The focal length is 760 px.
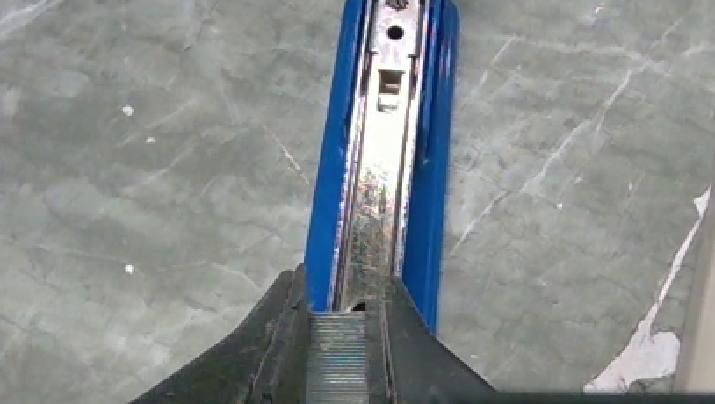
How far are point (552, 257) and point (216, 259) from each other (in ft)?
0.288

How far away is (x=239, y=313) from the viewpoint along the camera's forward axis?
0.199 metres

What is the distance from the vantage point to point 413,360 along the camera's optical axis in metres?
0.097

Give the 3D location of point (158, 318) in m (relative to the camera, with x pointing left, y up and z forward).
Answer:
(0.052, -0.030, 0.199)

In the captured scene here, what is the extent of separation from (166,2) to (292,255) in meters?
0.084

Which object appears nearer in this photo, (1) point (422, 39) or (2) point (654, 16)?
(1) point (422, 39)

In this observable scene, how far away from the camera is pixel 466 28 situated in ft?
0.704

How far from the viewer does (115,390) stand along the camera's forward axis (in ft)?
0.641

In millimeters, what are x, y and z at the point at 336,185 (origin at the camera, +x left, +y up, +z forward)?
(5, 4, 189)

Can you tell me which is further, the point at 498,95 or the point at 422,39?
the point at 498,95

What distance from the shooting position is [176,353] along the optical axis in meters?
0.197

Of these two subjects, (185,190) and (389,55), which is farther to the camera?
(185,190)

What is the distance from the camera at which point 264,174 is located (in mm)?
207

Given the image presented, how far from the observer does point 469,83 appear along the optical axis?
21.0 cm

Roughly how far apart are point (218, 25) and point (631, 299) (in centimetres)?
13.6

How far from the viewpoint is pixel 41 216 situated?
208 millimetres

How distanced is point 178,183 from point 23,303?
51 mm

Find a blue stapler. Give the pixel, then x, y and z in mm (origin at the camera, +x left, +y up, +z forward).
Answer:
(390,115), at (-8, 21, 180)

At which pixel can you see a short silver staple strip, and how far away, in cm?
(336, 375), 14.3 cm
